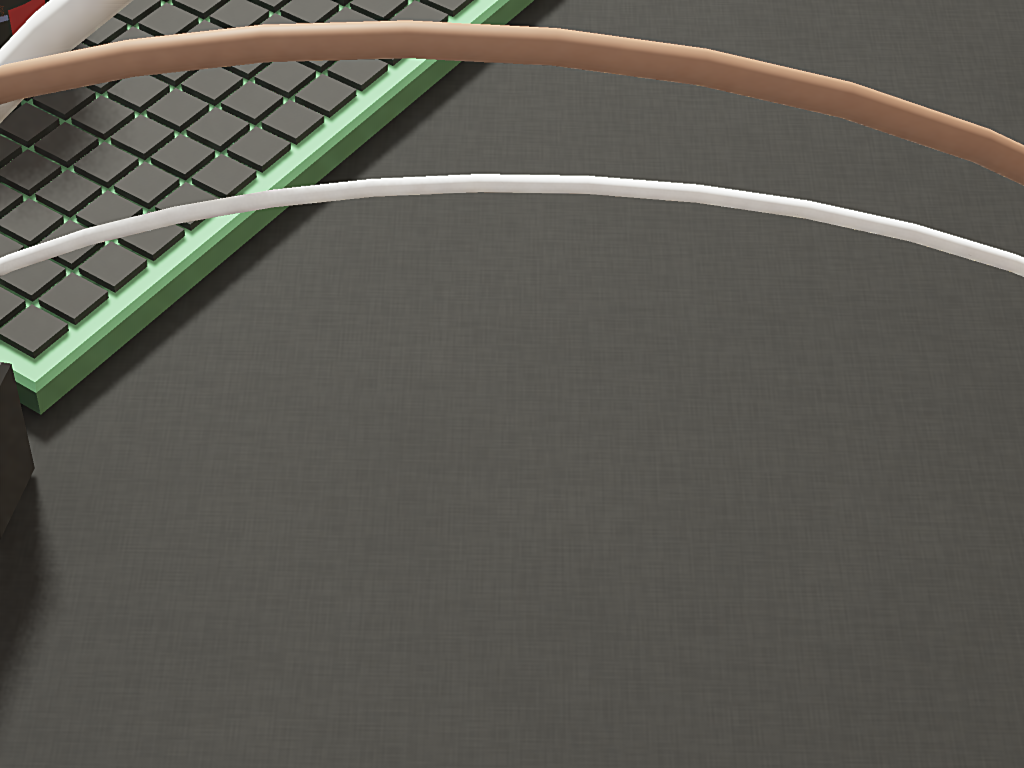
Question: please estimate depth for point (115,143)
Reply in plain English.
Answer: Point (115,143) lies at roughly 748 millimetres from the camera.

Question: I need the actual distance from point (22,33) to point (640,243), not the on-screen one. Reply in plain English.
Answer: As the crow flies, point (22,33) to point (640,243) is 273 millimetres.

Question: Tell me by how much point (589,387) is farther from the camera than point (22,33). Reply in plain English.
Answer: How much farther point (589,387) is than point (22,33) from the camera: 163 millimetres.

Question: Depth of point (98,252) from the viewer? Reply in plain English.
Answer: The camera sees point (98,252) at a depth of 705 millimetres.

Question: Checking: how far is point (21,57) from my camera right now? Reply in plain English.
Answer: The z-distance from the camera to point (21,57) is 524 millimetres.

